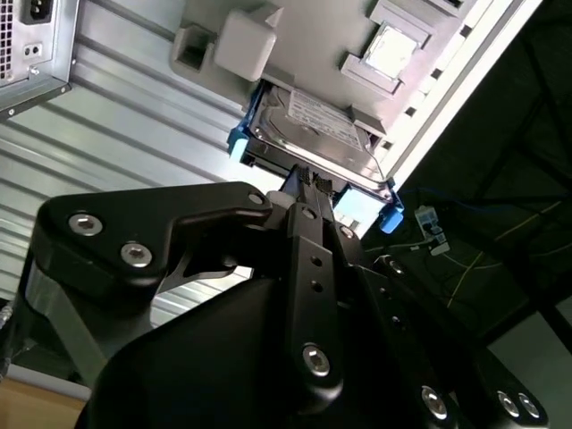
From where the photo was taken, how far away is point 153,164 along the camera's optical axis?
39.3cm

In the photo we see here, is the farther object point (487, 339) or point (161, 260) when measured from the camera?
point (487, 339)

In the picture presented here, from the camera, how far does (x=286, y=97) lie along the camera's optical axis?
0.280 metres

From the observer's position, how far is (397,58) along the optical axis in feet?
0.997

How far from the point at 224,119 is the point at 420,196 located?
3.690 ft

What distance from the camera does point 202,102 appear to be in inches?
13.90

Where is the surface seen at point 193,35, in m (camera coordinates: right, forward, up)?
(-0.077, 0.295, 0.149)

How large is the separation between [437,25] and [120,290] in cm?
33.0

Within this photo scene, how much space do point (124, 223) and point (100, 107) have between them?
340 mm

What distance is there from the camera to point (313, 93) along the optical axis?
33.4cm

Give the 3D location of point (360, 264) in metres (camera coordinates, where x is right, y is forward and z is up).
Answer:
(0.024, 0.112, -0.017)

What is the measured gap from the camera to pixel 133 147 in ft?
1.257

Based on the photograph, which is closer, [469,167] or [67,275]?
[67,275]

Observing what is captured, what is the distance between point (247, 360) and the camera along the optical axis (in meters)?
0.066

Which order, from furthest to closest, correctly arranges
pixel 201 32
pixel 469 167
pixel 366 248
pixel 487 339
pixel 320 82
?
pixel 487 339
pixel 366 248
pixel 469 167
pixel 320 82
pixel 201 32

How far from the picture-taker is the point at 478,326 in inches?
64.07

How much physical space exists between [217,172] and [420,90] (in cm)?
22.5

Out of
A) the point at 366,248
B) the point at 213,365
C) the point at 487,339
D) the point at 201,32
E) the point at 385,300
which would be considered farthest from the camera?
the point at 487,339

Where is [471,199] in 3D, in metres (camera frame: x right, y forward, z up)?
(0.698, 1.313, 0.048)

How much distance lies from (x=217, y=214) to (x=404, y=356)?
0.190 feet

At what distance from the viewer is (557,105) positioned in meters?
1.121

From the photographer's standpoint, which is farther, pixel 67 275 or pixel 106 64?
pixel 106 64

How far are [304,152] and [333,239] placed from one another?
0.342ft
